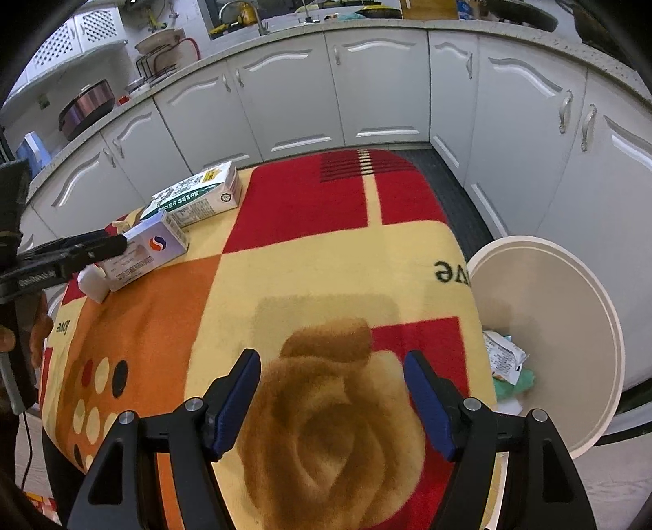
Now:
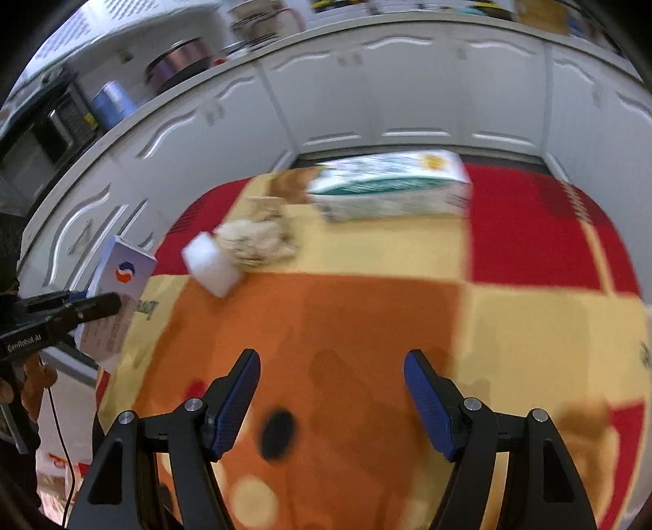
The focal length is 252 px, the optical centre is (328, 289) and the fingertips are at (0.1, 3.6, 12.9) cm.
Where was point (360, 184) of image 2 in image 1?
[164, 205]
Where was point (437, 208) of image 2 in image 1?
[215, 206]
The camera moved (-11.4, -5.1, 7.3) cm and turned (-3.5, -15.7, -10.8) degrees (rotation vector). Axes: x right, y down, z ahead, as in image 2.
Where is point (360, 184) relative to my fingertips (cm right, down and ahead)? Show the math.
Same point in image 1: (164, 205)
Lens distortion: too large to triangulate
Depth by eye ≈ 17.2 cm
Right of the camera ≈ 2.4 cm
Down from the camera ≈ -7.6 cm
From the fingertips = (right, down, depth) - fingertips = (2.4, -7.6, 17.2) - (0.1, 3.6, 12.9) = (2.3, -11.2, 4.3) cm
Is that point where the fingertips would close? no
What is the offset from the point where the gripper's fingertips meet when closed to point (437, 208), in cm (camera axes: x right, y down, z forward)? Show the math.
Same point in image 1: (215, 206)
Lens distortion: too large to triangulate
Depth by eye ≈ 17.2 cm
Right of the camera ≈ 8.4 cm
Down from the camera ≈ -6.2 cm
From the fingertips = (right, down, depth) - fingertips = (8.4, -6.2, 17.2) - (0.1, 3.6, 12.9) = (8.3, -9.8, 4.3) cm
Is that point where the fingertips would close? no
